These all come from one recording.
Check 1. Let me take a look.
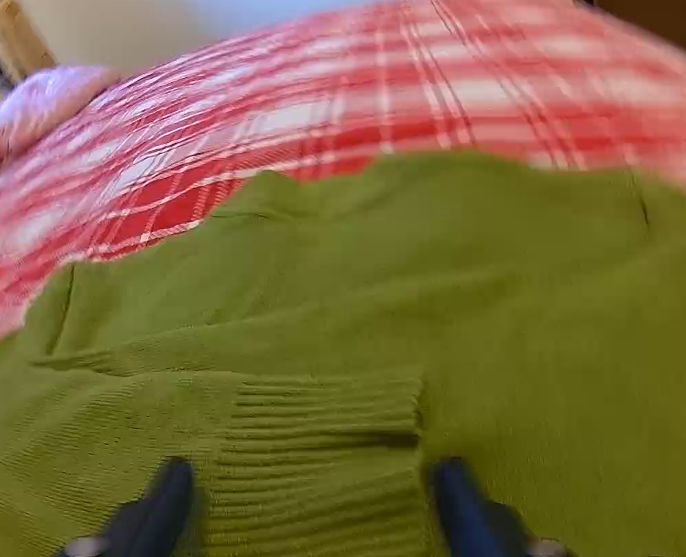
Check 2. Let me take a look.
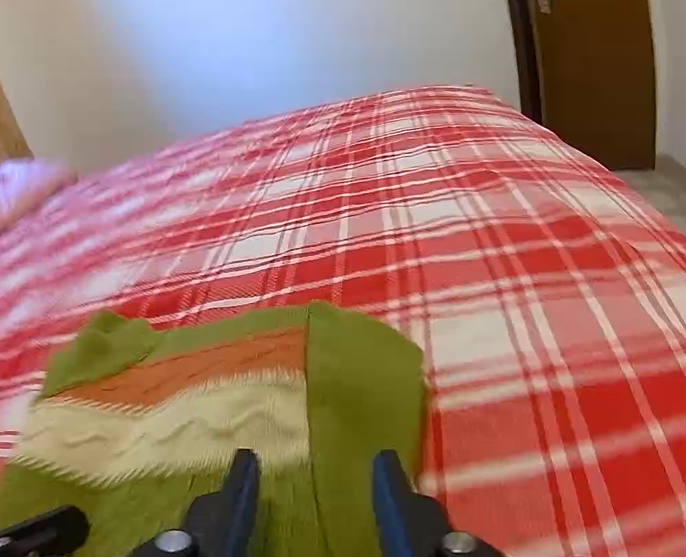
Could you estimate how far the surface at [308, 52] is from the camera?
Approximately 1797 millimetres.
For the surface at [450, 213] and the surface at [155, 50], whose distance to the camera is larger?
Looks like the surface at [155, 50].
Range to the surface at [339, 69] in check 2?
1840 millimetres.
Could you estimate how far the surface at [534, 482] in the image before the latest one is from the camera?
Approximately 99 millimetres.
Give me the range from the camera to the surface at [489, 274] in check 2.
Depth: 259 millimetres.
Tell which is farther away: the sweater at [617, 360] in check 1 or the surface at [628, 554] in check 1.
The sweater at [617, 360] in check 1 is deeper.
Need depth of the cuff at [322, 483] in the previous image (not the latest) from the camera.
It's 106 millimetres away.
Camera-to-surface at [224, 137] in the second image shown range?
Roughly 995 millimetres.
